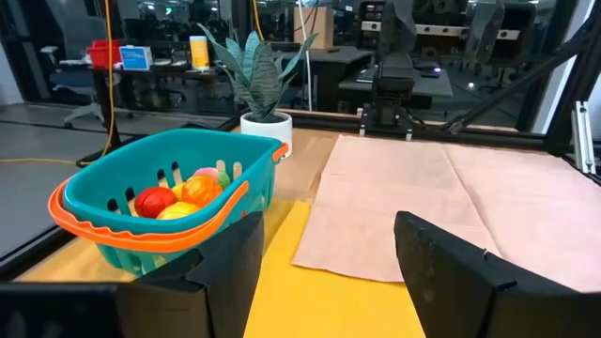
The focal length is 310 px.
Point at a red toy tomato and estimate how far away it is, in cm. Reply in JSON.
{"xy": [157, 197], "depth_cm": 33.6}
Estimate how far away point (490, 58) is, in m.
0.348
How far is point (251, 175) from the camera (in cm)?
29.3
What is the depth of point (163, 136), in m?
0.390
